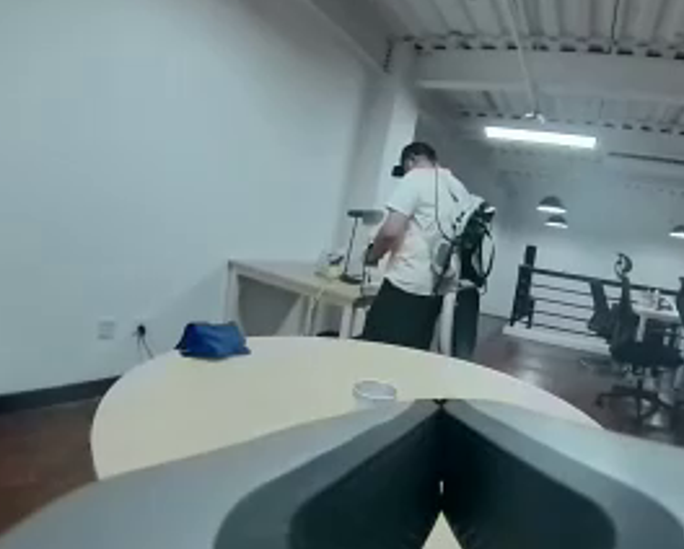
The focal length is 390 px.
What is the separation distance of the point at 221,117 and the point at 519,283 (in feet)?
10.813

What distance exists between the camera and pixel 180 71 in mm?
1816

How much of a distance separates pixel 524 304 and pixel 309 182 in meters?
2.632

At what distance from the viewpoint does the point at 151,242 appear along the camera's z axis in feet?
6.513

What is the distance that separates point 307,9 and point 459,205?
176.1cm

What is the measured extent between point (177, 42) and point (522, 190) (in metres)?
3.695

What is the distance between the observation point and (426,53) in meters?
3.122

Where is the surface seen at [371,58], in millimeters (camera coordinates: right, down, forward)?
(176, -1740, 2884)

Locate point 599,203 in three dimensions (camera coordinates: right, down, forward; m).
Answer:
(2.800, -0.745, 3.614)

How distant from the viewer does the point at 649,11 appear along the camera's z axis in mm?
1641

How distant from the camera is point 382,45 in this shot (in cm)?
297.0

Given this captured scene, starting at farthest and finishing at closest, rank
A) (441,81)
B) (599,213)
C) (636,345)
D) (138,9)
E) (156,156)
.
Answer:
1. (599,213)
2. (441,81)
3. (636,345)
4. (156,156)
5. (138,9)

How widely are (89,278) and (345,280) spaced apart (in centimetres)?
130.5

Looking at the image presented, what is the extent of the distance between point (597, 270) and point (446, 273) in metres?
3.003

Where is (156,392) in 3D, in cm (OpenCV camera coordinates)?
(-32.9, 20.8, 69.5)

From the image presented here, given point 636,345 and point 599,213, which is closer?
point 636,345

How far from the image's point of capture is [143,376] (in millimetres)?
741

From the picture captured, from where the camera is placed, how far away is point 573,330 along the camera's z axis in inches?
144.04

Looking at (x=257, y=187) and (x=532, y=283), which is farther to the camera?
(x=532, y=283)

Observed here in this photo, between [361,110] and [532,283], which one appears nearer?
[361,110]

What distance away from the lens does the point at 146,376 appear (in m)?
0.742

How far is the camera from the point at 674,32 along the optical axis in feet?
5.614

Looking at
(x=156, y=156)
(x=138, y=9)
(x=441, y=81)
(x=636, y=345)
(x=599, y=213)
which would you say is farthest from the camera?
(x=599, y=213)
